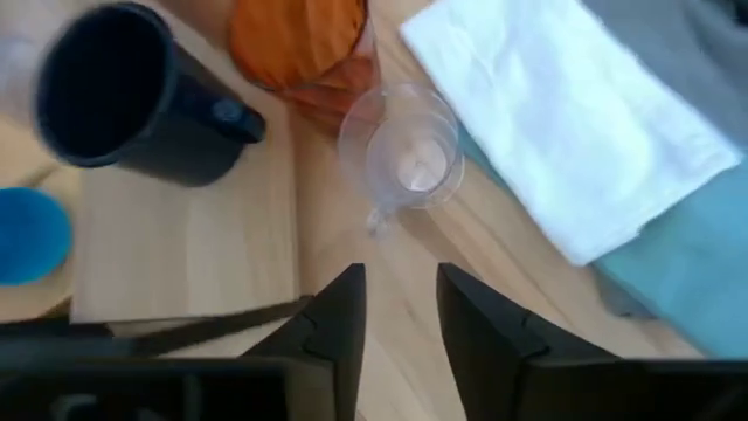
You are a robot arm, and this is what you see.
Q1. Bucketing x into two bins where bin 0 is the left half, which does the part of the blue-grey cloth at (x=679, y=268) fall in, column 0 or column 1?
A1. column 1

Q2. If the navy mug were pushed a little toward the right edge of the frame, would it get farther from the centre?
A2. no

